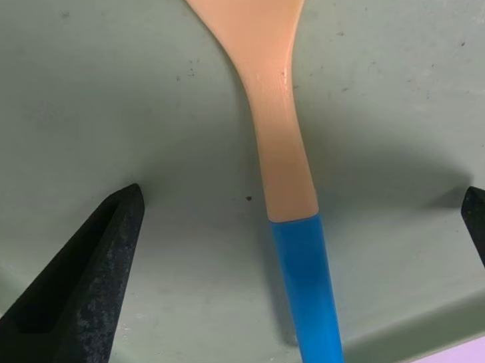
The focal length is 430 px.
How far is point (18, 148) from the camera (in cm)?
11.1
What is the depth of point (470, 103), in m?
0.11
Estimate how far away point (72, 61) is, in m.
0.10
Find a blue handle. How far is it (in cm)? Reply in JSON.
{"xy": [300, 239], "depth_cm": 11.5}
